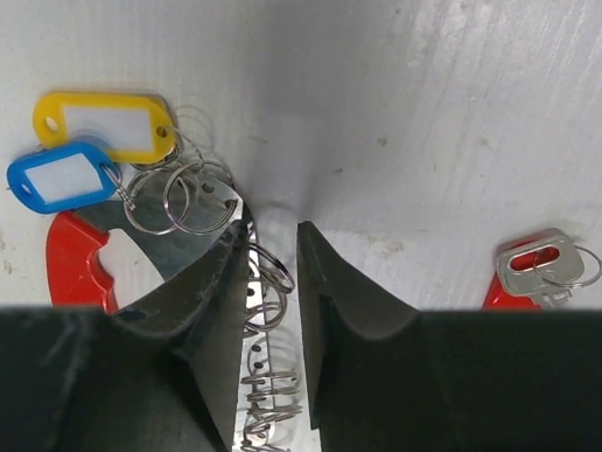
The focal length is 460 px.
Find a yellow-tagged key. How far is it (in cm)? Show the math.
Position in the image: (131, 126)
Endpoints: (102, 149), (105, 94)
Size in the image = √((105 − 102)² + (149 − 94)²) = 55 px
Real size ≈ 1.9 cm
Depth = focal length × real size / size in the image = 460 × 1.9 / 55 = 15.9 cm
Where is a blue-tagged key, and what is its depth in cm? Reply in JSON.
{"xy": [71, 175], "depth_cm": 15.5}
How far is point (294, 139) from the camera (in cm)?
14.1
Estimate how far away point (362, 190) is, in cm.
14.6
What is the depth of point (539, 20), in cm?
11.6
